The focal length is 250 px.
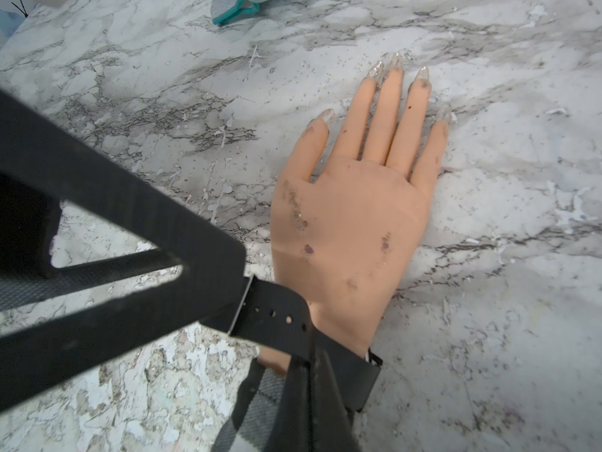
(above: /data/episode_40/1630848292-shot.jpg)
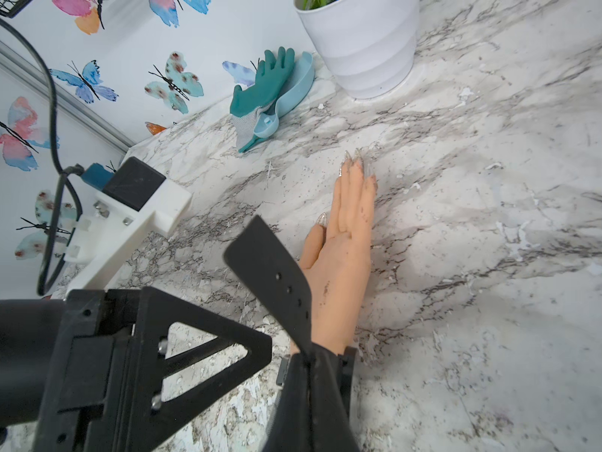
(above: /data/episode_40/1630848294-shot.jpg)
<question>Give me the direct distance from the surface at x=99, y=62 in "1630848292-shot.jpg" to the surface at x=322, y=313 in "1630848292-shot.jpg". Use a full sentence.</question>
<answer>In the real scene, the surface at x=99, y=62 in "1630848292-shot.jpg" and the surface at x=322, y=313 in "1630848292-shot.jpg" are separated by 43.4 centimeters, point to point.</answer>
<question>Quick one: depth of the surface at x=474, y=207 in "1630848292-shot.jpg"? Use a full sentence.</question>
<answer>The depth at the surface at x=474, y=207 in "1630848292-shot.jpg" is 15.6 centimeters.</answer>
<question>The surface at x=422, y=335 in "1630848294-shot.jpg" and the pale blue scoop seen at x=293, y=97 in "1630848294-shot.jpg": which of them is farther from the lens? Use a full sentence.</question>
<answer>For the surface at x=422, y=335 in "1630848294-shot.jpg" versus the pale blue scoop seen at x=293, y=97 in "1630848294-shot.jpg", the deeper object is the pale blue scoop seen at x=293, y=97 in "1630848294-shot.jpg".</answer>
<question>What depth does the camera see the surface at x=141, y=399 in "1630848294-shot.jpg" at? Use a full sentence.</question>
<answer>The surface at x=141, y=399 in "1630848294-shot.jpg" is at a depth of 10.6 centimeters.</answer>
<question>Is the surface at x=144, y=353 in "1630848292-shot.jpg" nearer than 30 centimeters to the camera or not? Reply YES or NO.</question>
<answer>YES</answer>
